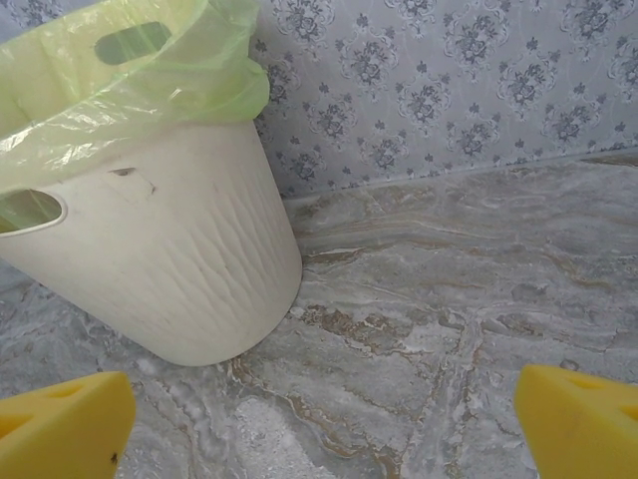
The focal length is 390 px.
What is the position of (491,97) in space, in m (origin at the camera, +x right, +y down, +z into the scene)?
(0.205, -0.170, 0.462)

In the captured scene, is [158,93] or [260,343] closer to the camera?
[158,93]

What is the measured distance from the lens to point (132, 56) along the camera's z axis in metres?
0.402

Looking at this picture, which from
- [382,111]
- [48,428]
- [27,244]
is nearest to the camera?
[48,428]

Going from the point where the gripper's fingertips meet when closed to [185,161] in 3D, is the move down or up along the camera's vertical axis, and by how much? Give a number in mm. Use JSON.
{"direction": "up", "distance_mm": 88}

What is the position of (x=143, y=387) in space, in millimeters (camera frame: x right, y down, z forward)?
(-198, 165, 431)

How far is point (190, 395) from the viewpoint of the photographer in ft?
1.342

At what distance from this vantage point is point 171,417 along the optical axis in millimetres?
399

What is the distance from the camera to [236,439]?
1.203ft

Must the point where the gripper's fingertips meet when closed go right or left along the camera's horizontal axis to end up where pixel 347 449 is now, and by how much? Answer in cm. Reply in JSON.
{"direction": "right", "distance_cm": 2.2}

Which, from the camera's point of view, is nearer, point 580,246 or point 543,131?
point 580,246

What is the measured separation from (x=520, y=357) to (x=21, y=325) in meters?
0.639

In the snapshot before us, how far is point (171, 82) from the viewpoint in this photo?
0.224 m

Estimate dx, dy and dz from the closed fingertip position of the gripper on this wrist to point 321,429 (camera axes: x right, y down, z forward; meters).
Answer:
(0.000, 0.137, 0.260)

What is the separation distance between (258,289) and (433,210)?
245mm

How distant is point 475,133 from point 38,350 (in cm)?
63.9

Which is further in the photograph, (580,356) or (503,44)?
(503,44)

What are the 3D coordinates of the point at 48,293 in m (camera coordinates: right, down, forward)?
(-0.409, 0.081, 0.579)

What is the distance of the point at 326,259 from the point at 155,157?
10.86 inches

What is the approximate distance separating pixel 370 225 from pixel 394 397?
22.0 cm

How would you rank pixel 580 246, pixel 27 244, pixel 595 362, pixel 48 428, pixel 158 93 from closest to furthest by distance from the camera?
pixel 48 428, pixel 158 93, pixel 27 244, pixel 595 362, pixel 580 246

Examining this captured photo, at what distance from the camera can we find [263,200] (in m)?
0.356

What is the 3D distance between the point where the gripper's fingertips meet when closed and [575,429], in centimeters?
5.2

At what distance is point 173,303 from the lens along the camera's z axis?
1.080 feet

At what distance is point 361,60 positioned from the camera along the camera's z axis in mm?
441

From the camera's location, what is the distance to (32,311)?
22.21 inches
